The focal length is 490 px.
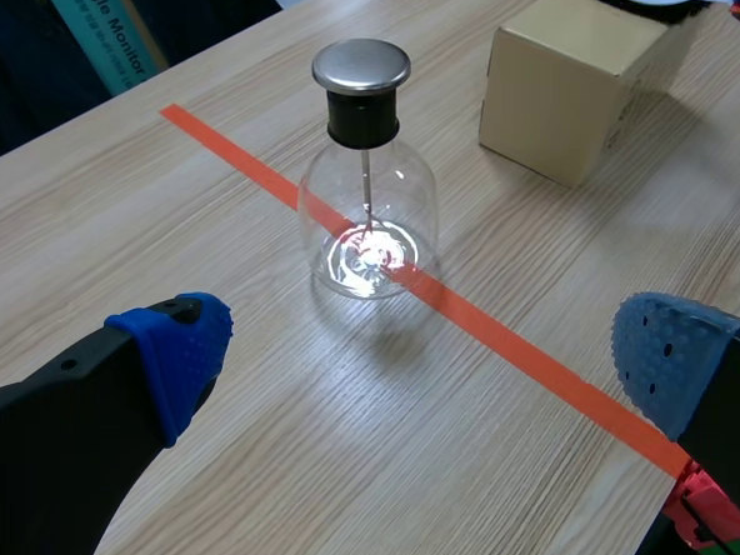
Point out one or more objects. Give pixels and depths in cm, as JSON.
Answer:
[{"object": "thin rod", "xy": [366, 185], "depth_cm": 28.4}]

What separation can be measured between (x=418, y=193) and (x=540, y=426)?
0.156m

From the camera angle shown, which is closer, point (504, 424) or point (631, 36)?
point (504, 424)

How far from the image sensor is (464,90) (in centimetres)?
48.5

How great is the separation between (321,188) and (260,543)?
0.201 m

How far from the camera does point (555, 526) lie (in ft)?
0.821

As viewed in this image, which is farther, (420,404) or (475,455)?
(420,404)

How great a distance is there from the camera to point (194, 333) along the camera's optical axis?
0.315ft

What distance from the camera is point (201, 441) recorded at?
0.965 ft

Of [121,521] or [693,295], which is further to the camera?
[693,295]

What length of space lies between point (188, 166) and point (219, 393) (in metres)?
0.229

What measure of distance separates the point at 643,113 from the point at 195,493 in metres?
0.459

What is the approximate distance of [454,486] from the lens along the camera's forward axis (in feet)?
0.874

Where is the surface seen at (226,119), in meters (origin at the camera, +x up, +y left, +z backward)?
(0.154, 0.139, -0.486)

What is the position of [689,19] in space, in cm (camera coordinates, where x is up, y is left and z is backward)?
(19.1, -23.5, -35.9)

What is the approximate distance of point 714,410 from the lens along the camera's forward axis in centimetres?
8.1

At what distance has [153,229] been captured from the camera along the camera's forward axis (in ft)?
1.324

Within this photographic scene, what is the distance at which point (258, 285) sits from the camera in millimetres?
360
